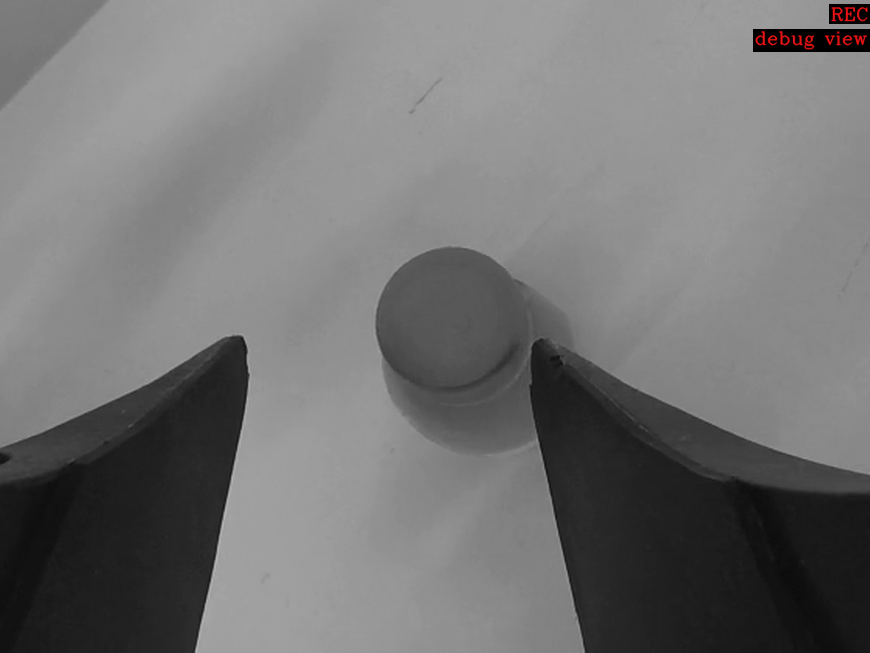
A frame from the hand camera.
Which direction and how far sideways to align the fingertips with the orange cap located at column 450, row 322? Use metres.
0.016 m right
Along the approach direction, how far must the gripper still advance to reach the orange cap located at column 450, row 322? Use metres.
0.010 m
